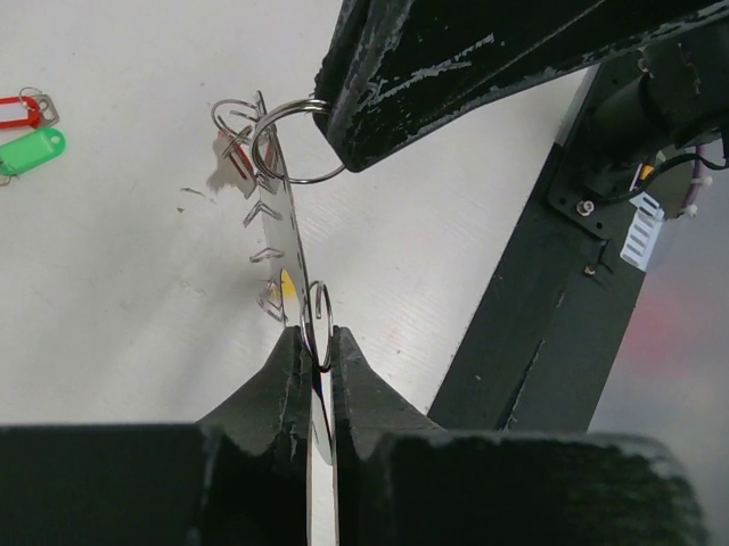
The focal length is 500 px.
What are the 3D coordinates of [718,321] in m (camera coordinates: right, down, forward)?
(0.323, 0.045, 0.473)

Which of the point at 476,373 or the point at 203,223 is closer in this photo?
the point at 203,223

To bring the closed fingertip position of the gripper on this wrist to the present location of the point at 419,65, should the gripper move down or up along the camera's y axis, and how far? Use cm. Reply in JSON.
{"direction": "up", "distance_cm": 6.0}

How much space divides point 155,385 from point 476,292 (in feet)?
0.827

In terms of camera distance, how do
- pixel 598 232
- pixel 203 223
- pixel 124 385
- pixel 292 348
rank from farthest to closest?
pixel 598 232 > pixel 203 223 > pixel 124 385 > pixel 292 348

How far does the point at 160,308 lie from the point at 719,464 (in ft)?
1.581

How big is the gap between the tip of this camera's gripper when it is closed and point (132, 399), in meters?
0.228

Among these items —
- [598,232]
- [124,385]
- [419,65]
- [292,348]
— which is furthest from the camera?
[598,232]

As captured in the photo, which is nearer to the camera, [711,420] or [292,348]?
[292,348]

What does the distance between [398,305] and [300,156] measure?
13.8 cm

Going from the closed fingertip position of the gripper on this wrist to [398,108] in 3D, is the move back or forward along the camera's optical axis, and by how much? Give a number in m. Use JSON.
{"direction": "back", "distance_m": 0.048}

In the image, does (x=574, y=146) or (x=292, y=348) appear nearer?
(x=292, y=348)

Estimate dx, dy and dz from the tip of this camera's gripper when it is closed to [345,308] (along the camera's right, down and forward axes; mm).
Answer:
(-2, 7, 223)

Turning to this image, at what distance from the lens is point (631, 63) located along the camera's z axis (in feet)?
1.587

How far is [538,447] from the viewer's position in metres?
0.034

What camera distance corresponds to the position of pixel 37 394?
29.9 centimetres

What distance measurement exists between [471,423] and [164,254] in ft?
0.854

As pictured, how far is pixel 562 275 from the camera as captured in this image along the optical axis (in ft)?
1.416

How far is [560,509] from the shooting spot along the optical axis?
3.1cm

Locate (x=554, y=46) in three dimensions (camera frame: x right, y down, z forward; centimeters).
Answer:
(3.7, -4.4, 9.9)

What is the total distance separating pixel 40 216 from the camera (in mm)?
319

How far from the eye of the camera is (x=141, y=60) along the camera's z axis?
358 millimetres

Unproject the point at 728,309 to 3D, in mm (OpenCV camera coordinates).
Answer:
(336, 34, 479)

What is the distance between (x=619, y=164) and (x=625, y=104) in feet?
0.187

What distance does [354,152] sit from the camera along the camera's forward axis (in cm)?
10.6

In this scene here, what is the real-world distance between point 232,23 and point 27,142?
0.583ft

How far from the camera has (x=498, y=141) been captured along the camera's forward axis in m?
0.437
